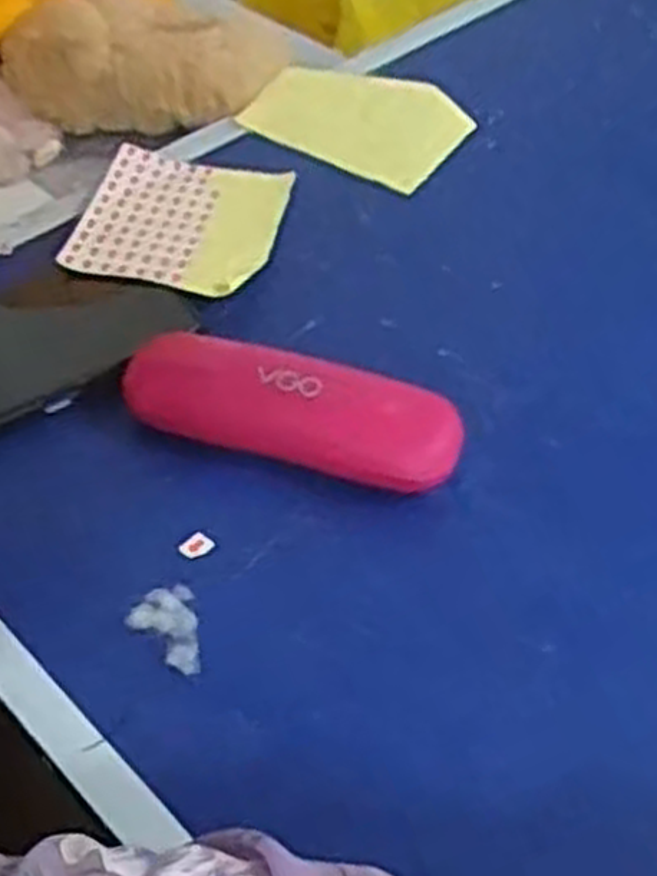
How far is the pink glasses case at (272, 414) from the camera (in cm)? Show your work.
Opposite edges: (124, 369), (460, 458)
Real size ≈ 15.5 cm
Apparent size = √((460 - 124)² + (458 - 369)²) = 348 px
Focal length ≈ 1110 px
Distance = focal length · real size / apparent size = 1110 · 15.5 / 348 = 49.4 cm
